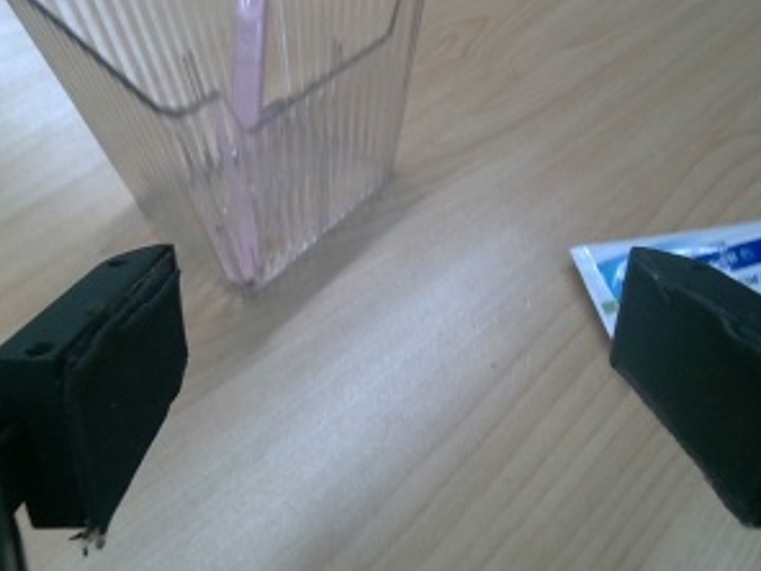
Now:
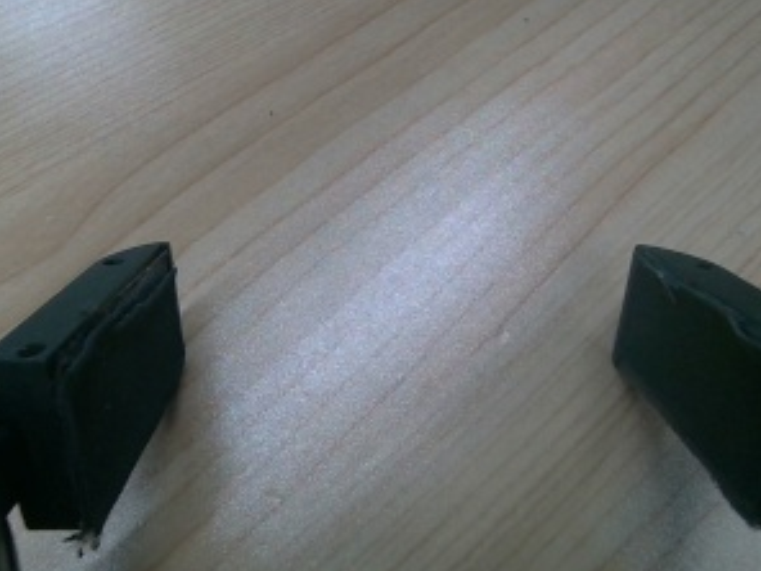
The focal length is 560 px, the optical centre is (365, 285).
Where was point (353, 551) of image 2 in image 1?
out of view
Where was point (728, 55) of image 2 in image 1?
[654, 500]
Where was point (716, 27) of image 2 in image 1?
[645, 471]
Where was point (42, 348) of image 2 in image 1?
on the gripper
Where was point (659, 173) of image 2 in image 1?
out of view
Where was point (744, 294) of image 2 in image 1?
on the gripper
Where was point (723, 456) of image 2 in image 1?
on the gripper
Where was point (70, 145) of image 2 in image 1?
out of view
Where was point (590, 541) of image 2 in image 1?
out of view
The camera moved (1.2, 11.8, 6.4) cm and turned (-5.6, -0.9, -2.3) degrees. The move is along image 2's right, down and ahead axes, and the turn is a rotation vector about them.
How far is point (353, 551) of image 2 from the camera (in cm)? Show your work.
Same point in image 1: out of view, so can't triangulate
Estimated depth ≈ 9.1 cm
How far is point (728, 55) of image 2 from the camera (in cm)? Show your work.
Same point in image 1: (654, 500)
Lens distortion: small
Without the rotation = (654, 500) rotated by (5.6, 0.9, 2.3) degrees = (648, 452)
Shift in y = 452 - 55 = 397 px
Pixels from centre = 452 - 285 = 167 px
Depth = (focal length * move down - pixels from centre * move ahead) / shift = (560 * 11.8 - 167 * 6.4) / 397 = (6608 - 1068.8) / 397 = 5539.2 / 397 = 14.0 cm
